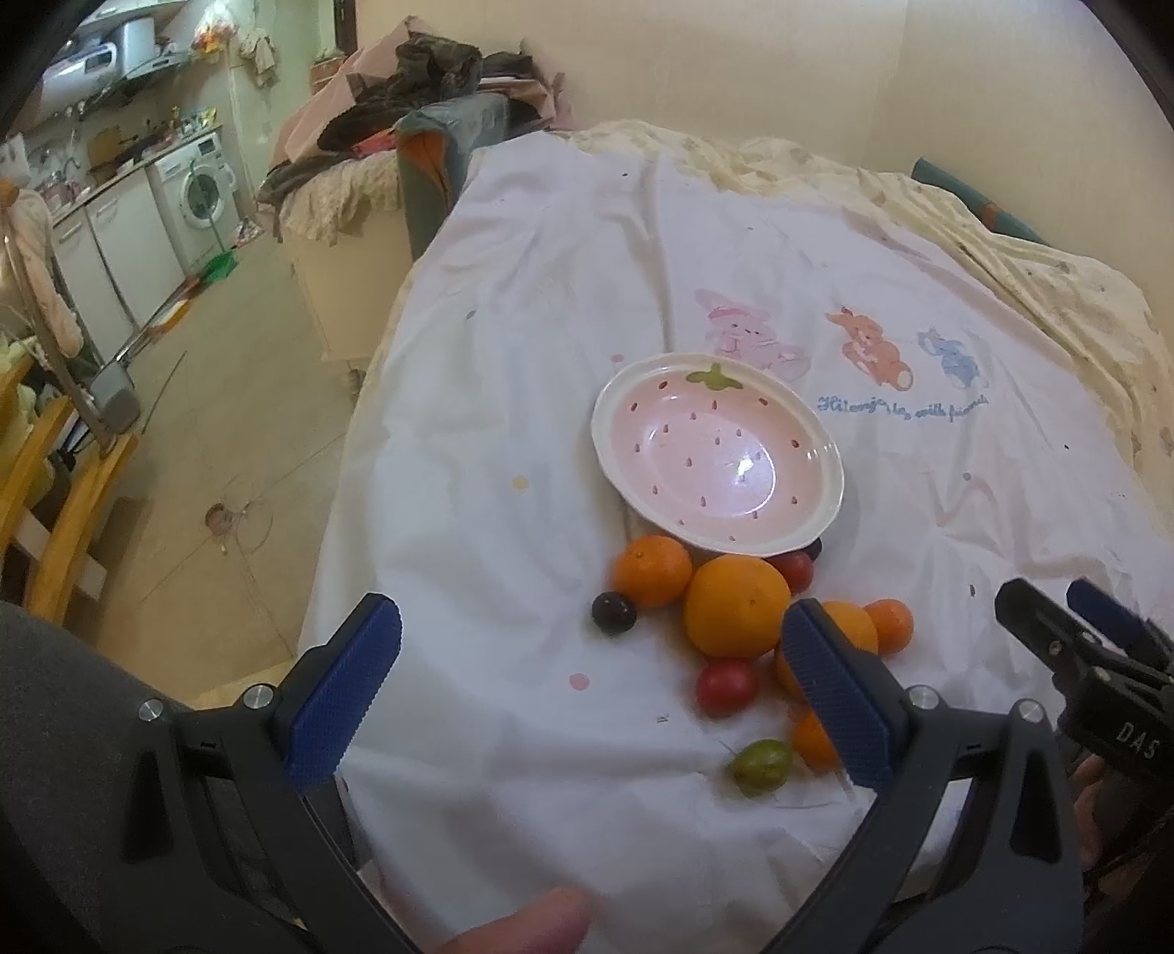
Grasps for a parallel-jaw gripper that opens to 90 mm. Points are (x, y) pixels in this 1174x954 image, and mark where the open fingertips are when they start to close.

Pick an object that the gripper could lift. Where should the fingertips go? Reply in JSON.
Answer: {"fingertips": [[752, 724], [759, 812]]}

